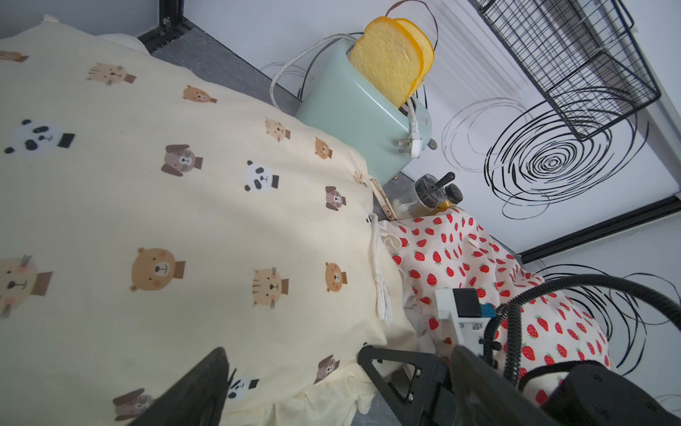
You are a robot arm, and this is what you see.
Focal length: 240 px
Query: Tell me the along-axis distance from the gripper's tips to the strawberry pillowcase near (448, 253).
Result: 292mm.
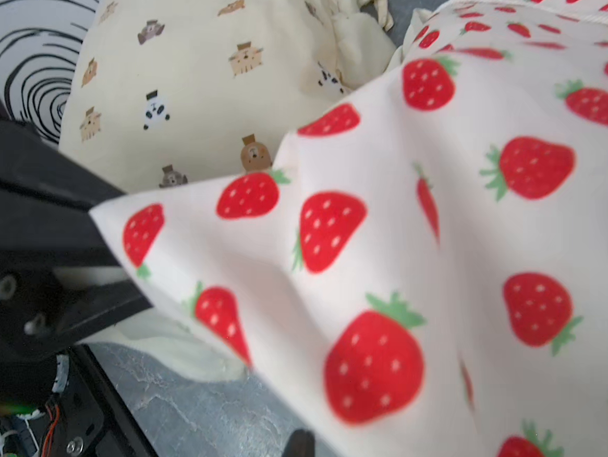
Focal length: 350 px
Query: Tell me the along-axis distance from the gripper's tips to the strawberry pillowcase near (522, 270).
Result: 21mm.
